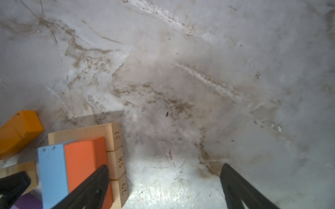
The gap from the gripper tips to the purple cube at column 27, row 201 is around one hundred seventy-one millimetres.
For the fingers to line up with the orange-red block at column 81, row 162, the hand should shift sixty-nine millimetres to the left.
The gripper's remaining advance to be level with the orange-red block at column 81, row 162 is seven millimetres.
